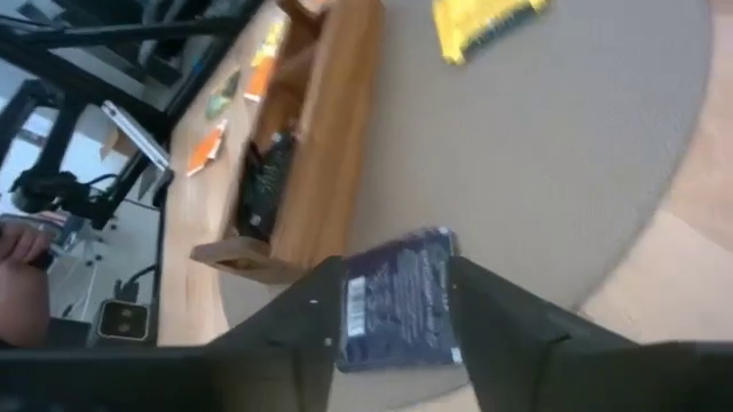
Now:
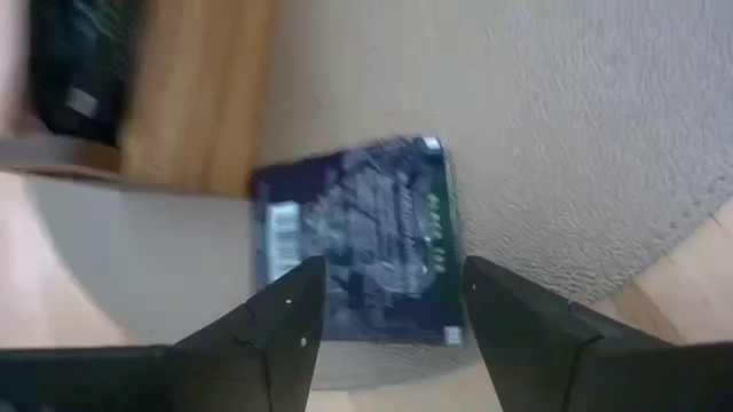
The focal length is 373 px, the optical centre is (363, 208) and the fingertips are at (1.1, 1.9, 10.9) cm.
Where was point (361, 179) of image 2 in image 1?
[401, 257]
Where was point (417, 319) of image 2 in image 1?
[433, 347]
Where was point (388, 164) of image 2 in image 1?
[417, 246]
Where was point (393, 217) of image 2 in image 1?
[419, 279]
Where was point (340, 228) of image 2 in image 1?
[388, 289]
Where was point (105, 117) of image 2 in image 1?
[265, 228]
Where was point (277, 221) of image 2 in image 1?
[353, 289]
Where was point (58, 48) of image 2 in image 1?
[248, 198]
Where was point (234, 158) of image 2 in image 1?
[331, 251]
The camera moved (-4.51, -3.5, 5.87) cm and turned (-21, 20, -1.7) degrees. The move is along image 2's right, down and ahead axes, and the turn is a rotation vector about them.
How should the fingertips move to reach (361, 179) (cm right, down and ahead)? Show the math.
In image 1: (401, 257)
Lens distortion: small
Without the rotation = (401, 257) rotated by (21, -20, 1.7) degrees = (267, 115)
Parallax in x = 267 - 361 = -94 px
Pixels from centre = 267 - 363 = -96 px
Depth = (focal length · move right - pixels from centre · move ahead) / parallax = (373 · (-4.51) - (-96) · 5.87) / (-94) = (-1682.23 - (-563.52)) / (-94) = -1118.71 / (-94) = 11.9 cm
Right of the camera = (x - centre x) · depth / focal length = (361 - 363) · 11.9 / 373 = -0.1 cm
Down from the camera = (y - centre y) · depth / focal length = (179 - 208) · 11.9 / 373 = -0.9 cm
Offset = (right, down, depth) - fingertips = (-0.1, -0.9, 11.9) - (1.1, 1.9, 10.9) = (-1.2, -2.8, 1.0) cm
Would the fingertips close on that exact spot? no
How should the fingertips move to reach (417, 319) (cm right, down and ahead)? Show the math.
In image 1: (433, 347)
Lens distortion: small
Without the rotation = (433, 347) rotated by (21, -20, 1.7) degrees = (298, 203)
Parallax in x = 298 - 417 = -119 px
Pixels from centre = 298 - 363 = -65 px
Depth = (focal length · move right - pixels from centre · move ahead) / parallax = (373 · (-4.51) - (-65) · 5.87) / (-119) = (-1682.23 - (-381.55)) / (-119) = -1300.68 / (-119) = 10.9 cm
Right of the camera = (x - centre x) · depth / focal length = (417 - 363) · 10.9 / 373 = 1.6 cm
Down from the camera = (y - centre y) · depth / focal length = (319 - 208) · 10.9 / 373 = 3.2 cm
Offset = (right, down, depth) - fingertips = (1.6, 3.2, 10.9) - (1.1, 1.9, 10.9) = (0.5, 1.3, 0.0) cm
Would the fingertips close on that exact spot? maybe
